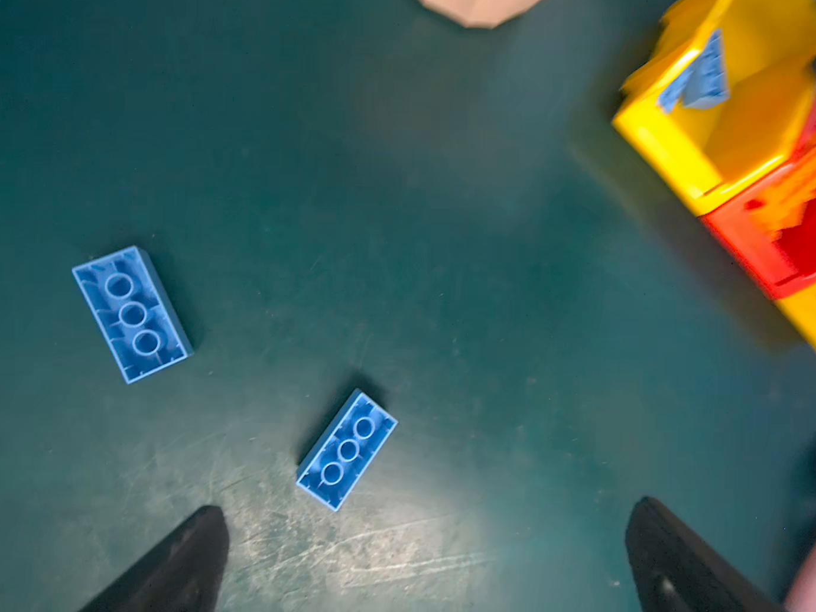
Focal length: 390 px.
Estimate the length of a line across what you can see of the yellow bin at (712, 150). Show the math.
True size ~ 15.0 cm
Edges: (674, 4), (797, 138)
Apparent size = sqrt((797 - 674)**2 + (138 - 4)**2) = 182 px
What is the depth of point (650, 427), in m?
0.37
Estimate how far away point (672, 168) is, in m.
0.34
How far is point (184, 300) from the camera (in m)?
0.25
